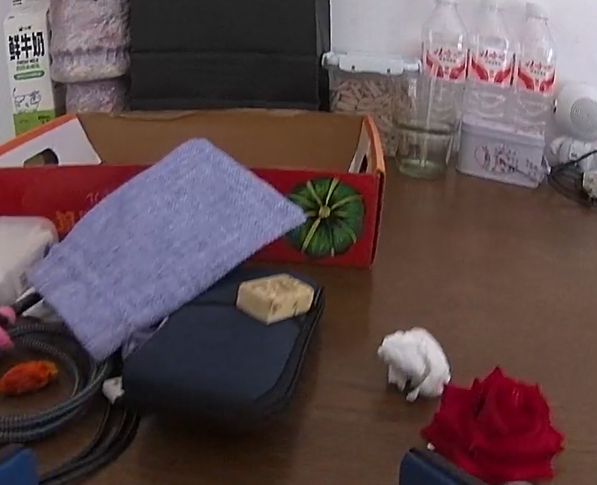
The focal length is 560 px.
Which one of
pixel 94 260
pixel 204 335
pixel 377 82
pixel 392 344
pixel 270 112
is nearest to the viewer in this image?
pixel 204 335

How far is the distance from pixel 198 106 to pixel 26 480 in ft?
2.200

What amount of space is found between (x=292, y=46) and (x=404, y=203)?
264 millimetres

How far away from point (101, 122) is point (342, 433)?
19.39 inches

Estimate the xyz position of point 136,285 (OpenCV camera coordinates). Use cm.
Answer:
(-8.6, 2.2, 28.7)

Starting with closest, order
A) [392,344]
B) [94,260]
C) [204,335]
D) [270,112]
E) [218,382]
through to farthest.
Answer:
[218,382], [204,335], [392,344], [94,260], [270,112]

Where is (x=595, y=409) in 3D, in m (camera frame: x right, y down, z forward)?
(0.166, 0.084, 0.266)

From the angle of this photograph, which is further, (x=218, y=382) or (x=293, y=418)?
(x=293, y=418)

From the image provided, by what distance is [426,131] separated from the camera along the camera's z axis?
0.643m

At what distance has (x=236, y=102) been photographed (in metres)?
0.717

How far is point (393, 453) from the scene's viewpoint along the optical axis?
0.770ft

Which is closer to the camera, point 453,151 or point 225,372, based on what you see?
point 225,372

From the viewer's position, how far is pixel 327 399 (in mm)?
268

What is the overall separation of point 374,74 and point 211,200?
41.8 centimetres

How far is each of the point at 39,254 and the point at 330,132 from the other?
346 mm

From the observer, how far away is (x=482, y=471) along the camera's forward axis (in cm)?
20.5

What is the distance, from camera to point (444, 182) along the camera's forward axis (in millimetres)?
629

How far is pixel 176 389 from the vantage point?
0.215 m

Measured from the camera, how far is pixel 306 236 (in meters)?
0.397

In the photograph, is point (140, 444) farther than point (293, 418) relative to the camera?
No

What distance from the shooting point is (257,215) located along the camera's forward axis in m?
0.320

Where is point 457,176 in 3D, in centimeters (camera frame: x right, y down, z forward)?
(19.3, -8.3, 65.5)

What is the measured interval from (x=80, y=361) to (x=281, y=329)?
0.110 meters
